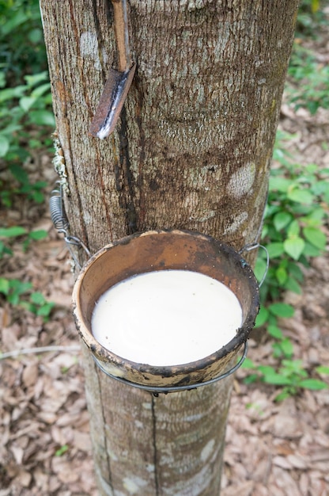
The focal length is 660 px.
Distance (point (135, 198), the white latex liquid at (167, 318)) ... 4 inches
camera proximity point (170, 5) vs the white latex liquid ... point (170, 5)
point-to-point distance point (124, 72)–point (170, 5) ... 2 inches
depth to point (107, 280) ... 20 inches
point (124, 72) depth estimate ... 17 inches
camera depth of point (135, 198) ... 19 inches
